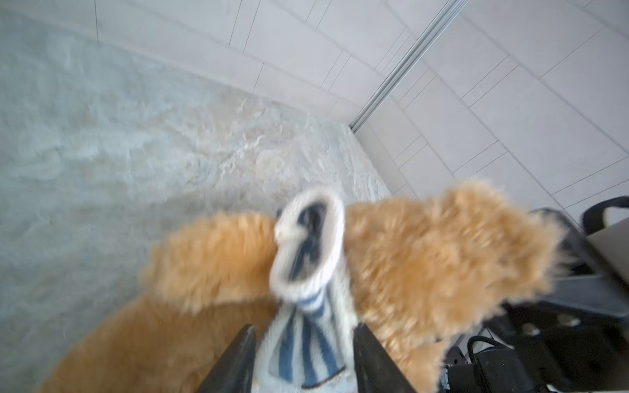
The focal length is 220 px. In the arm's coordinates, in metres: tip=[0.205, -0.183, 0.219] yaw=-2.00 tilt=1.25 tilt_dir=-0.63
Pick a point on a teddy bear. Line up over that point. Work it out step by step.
Teddy bear: at (455, 252)
Spot straight below the gripper: (193, 386)
Gap right in the image ~ 0.049 m
Gap up in the image ~ 0.026 m
Image right, in the arm's axes = (cos(yaw), sin(yaw)) = (cos(-2.00), sin(-2.00)) = (-0.416, -0.909)
Image up, in the arm's axes = (-sin(yaw), cos(yaw)) = (0.909, -0.416)
Move = gap right * image right + gap up * image up = 0.049 * (-0.416, -0.909) + 0.026 * (0.909, -0.416) = (0.003, -0.055) m
Target = tip + move = (0.205, -0.183) + (0.003, -0.055) = (0.208, -0.238) m
Length of the move = sqrt(0.003**2 + (-0.055)**2) = 0.055 m
Lined up before moving (within 0.02 m)? 0.055 >= 0.02, so no
